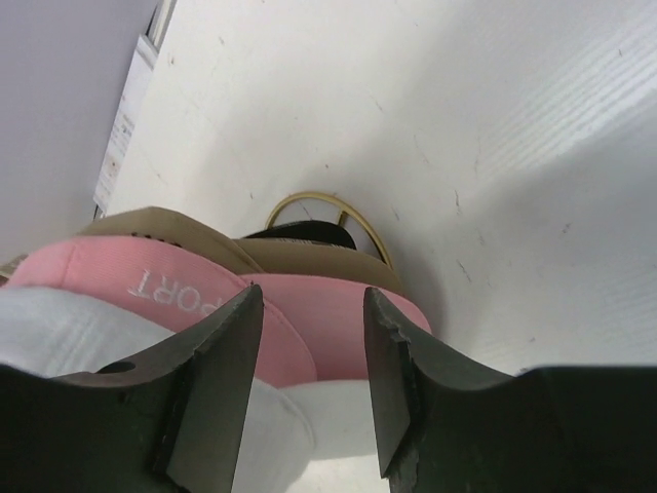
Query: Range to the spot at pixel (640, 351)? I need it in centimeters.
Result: Its depth is about 20.1 cm.
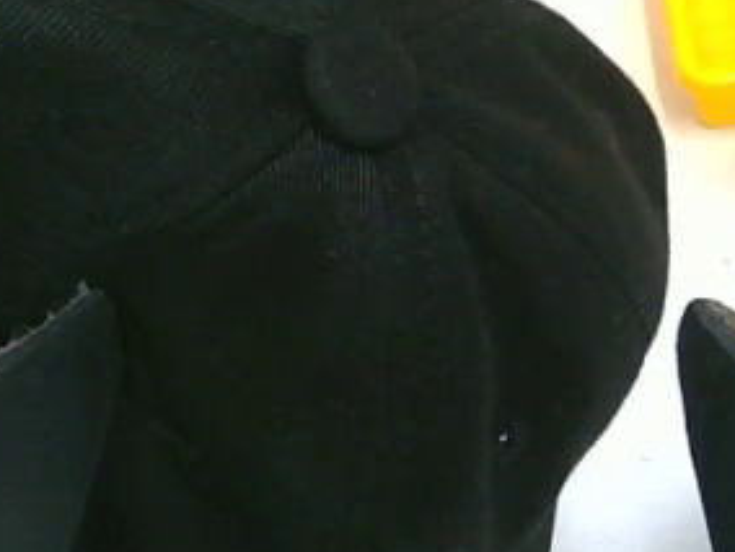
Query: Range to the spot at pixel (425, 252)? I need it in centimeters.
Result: Its depth is about 13.0 cm.
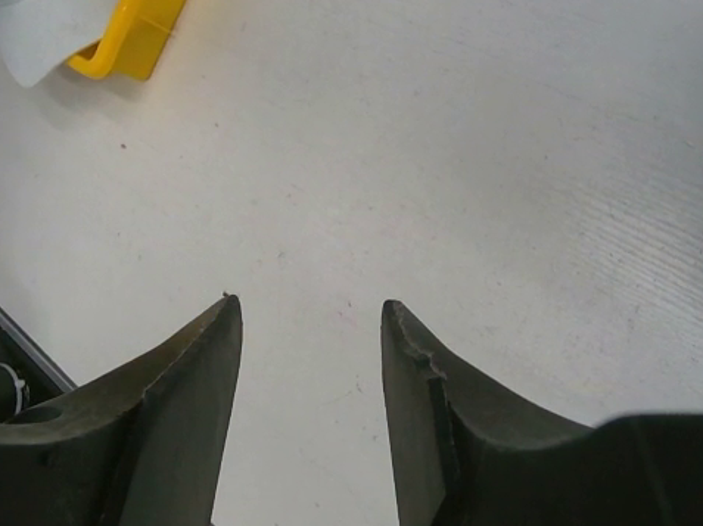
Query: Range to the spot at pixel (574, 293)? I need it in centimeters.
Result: Its depth is about 34.0 cm.
